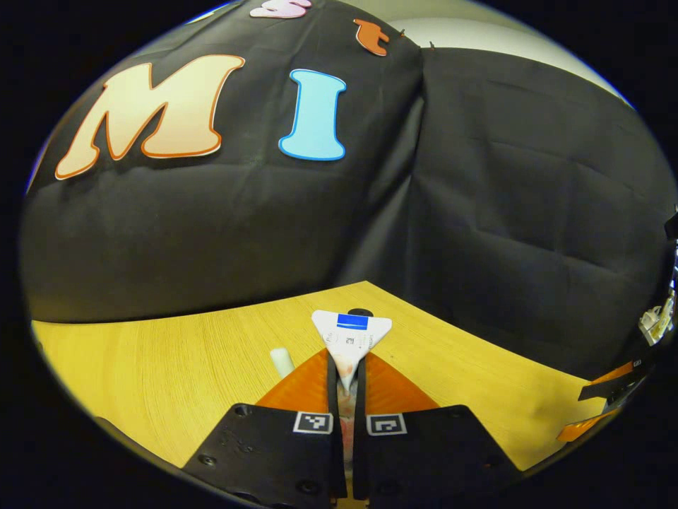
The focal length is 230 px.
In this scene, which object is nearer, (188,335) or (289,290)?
(188,335)

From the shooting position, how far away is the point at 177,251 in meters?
0.332

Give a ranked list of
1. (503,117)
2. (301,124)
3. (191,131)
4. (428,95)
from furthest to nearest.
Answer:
(428,95)
(503,117)
(301,124)
(191,131)

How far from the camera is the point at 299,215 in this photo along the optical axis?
47.5 centimetres

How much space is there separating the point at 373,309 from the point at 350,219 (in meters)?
0.268

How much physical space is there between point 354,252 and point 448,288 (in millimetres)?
382

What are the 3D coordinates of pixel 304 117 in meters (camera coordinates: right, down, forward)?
(-0.078, -0.330, 0.396)

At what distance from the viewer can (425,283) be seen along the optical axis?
78.7 cm

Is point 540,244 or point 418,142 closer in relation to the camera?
point 540,244

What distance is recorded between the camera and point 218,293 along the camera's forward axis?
417 mm

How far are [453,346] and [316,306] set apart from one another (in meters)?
0.293

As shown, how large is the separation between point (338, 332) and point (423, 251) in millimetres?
722

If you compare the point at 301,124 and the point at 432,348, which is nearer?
the point at 432,348

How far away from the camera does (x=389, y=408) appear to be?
7.0 centimetres

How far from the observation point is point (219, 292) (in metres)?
0.418

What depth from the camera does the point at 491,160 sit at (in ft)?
1.806

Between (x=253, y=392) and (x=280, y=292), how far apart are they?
317 millimetres

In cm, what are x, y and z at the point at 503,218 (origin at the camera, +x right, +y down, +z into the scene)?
(50.6, -13.3, 55.9)

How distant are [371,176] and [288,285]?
0.395 metres

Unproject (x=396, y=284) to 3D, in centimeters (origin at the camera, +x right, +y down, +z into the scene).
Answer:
(21.9, 13.0, 83.7)

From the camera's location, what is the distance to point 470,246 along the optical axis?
0.650 m

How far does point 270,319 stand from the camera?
1.306ft

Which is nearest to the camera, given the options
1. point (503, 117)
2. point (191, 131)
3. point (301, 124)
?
point (191, 131)
